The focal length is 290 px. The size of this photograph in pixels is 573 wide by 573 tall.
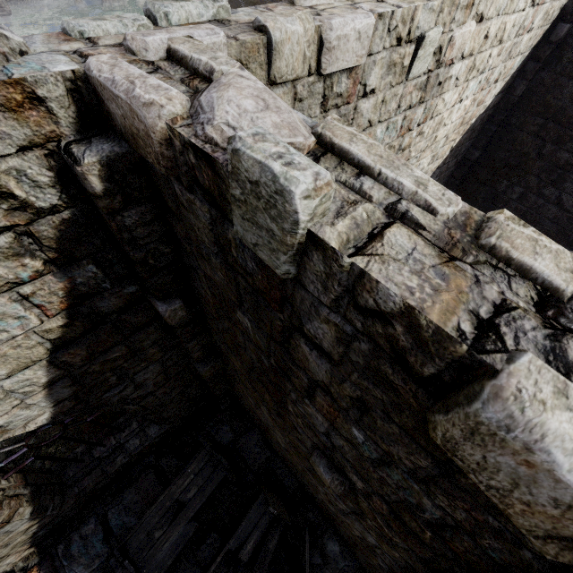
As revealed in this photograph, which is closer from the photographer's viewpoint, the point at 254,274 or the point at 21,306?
the point at 254,274

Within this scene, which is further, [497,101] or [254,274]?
[497,101]

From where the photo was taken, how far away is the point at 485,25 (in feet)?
13.8

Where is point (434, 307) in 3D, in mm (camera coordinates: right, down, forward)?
(433, 61, 836)

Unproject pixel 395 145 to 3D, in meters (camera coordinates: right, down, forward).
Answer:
(1.77, -2.29, 4.65)

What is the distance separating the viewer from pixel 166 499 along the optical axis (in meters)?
5.67

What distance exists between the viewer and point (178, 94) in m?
1.32

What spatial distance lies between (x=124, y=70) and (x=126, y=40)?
1.54ft

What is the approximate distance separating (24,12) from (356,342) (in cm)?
3963

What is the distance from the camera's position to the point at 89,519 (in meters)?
5.58

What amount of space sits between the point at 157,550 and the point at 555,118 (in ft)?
42.4

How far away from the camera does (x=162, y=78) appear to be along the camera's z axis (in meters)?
1.57

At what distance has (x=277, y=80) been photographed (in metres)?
2.37

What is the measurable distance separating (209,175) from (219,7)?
1.99 metres

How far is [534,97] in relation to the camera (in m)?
7.16

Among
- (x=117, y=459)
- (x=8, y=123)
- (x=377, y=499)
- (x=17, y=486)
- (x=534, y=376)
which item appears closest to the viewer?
(x=534, y=376)

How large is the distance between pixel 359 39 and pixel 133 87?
2322mm

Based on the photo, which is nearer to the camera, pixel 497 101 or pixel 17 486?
pixel 17 486

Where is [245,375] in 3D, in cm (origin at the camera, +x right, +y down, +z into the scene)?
(-48, 105, 338)

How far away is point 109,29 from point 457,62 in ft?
15.6

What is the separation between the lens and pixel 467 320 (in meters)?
0.82

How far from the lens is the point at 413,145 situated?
520 cm

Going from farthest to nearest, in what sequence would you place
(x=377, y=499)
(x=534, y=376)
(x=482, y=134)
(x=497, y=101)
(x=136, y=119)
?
(x=482, y=134) > (x=497, y=101) > (x=377, y=499) > (x=136, y=119) > (x=534, y=376)
